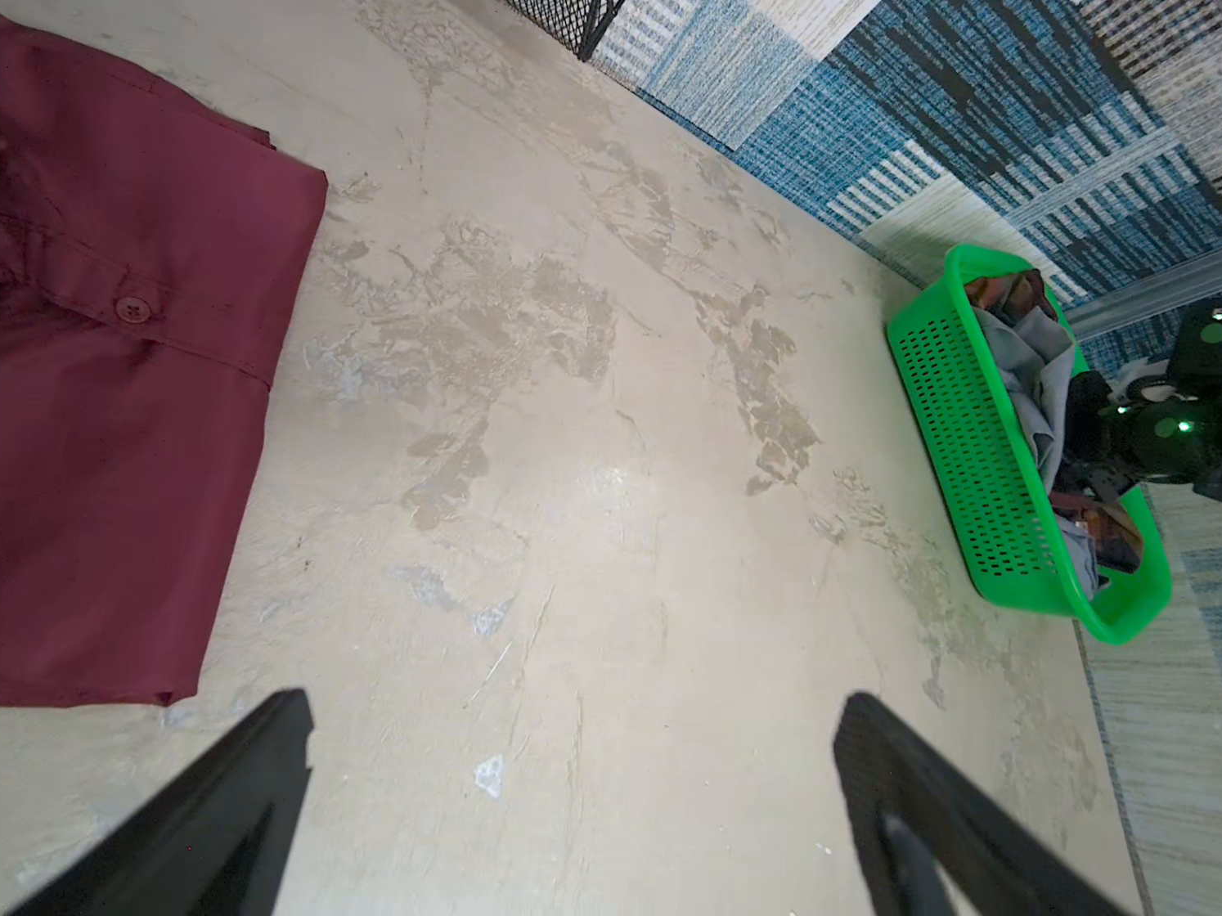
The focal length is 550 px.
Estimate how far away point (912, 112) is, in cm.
55.4
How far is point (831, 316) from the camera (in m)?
0.586
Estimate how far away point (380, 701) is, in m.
0.263
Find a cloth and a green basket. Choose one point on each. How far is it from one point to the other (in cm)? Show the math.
Cloth: pixel (66, 232), depth ≈ 22.8 cm
Green basket: pixel (999, 505), depth ≈ 53.8 cm
Difference in the image plane ≈ 64.8 cm
Depth difference = 53.8 - 22.8 = 31.0 cm
Distance = sqrt(difference in the image plane^2 + depth difference^2) = sqrt(64.8^2 + 31.0^2) = 71.8 cm
